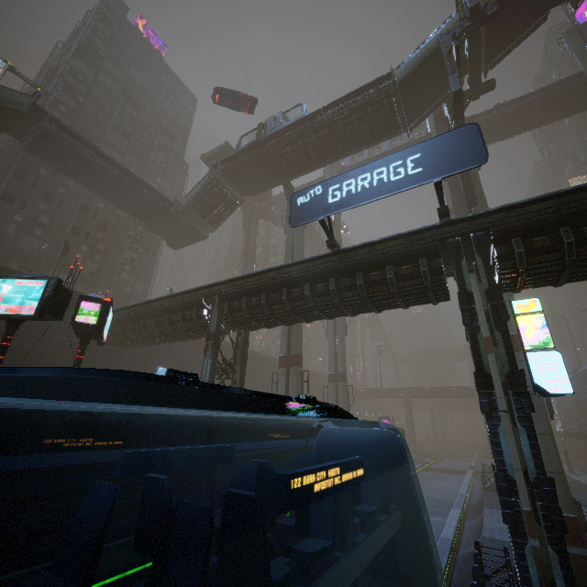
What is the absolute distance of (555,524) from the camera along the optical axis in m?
7.93

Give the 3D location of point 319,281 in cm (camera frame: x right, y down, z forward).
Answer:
(129, -61, 1452)

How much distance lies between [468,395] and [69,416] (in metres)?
60.7

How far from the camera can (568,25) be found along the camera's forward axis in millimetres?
63156

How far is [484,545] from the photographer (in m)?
13.5

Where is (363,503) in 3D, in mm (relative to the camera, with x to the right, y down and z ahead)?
(1197, 3592, 5008)

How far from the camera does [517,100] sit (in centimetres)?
3606

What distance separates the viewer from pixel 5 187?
2819cm

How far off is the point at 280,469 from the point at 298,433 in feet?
7.15

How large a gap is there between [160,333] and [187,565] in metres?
20.3

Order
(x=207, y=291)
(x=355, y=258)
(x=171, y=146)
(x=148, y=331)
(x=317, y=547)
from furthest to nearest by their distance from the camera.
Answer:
(x=171, y=146), (x=148, y=331), (x=207, y=291), (x=355, y=258), (x=317, y=547)

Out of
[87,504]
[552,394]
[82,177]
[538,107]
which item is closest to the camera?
[87,504]

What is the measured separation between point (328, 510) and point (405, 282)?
33.8 feet

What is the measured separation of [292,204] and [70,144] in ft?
79.5

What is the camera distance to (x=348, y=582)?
9.80 ft

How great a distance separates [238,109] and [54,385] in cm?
3509

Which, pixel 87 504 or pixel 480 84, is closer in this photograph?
pixel 87 504

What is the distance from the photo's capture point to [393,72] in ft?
73.8

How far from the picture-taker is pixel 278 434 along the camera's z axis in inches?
526

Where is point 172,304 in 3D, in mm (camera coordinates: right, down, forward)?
(-8020, 762, 19516)

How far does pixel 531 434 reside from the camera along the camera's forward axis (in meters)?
8.83

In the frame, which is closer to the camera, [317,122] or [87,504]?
[87,504]

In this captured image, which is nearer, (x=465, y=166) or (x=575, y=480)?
(x=465, y=166)
